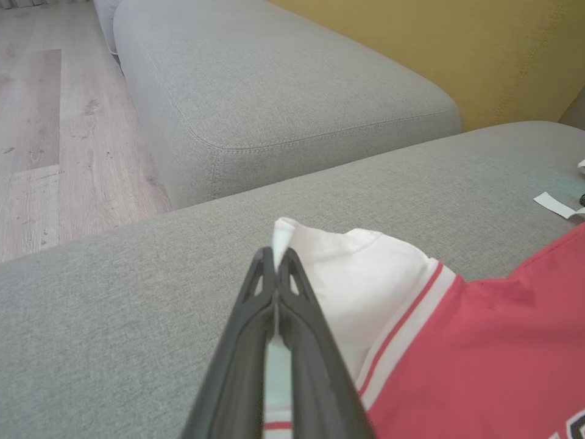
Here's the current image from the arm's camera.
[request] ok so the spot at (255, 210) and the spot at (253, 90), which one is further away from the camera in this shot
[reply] spot at (253, 90)
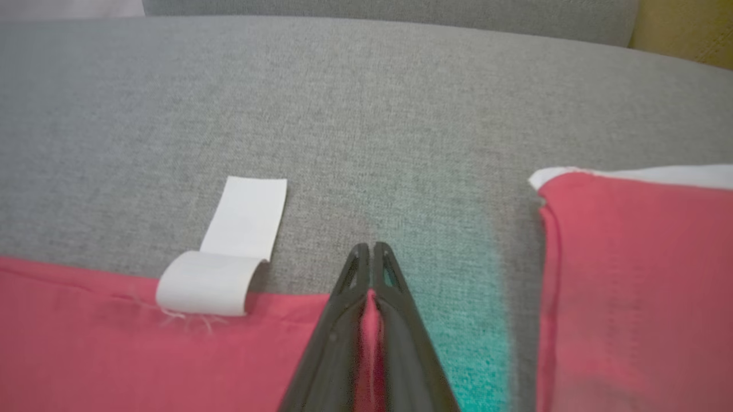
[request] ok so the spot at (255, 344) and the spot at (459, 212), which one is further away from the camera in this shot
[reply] spot at (459, 212)
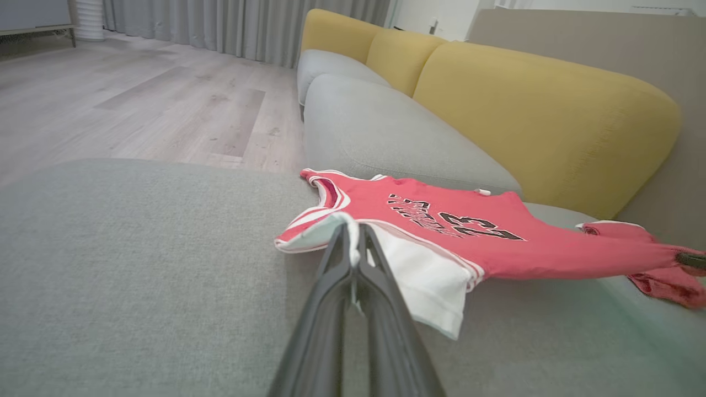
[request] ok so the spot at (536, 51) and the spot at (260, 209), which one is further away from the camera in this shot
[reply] spot at (536, 51)
